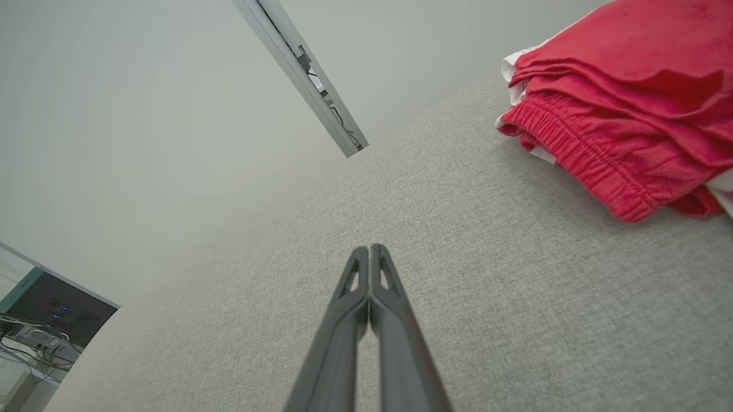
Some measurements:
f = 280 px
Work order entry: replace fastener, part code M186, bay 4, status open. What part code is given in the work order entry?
M186
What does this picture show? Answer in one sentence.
It shows a gripper over a light grey textured surface, with a folded bundle of red and white fabric off to the right.
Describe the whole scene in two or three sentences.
A grey gripper with its narrow jaws together points out over a light grey, fabric-like surface. A folded pile of red and white cloth with a gathered edge lies on the right. Behind it is a pale background with a metal rail at the top, and some dark equipment and cables show at the lower left.
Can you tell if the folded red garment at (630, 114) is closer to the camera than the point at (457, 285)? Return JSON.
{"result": true}
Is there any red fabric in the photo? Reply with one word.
Yes
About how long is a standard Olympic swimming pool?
50 metres
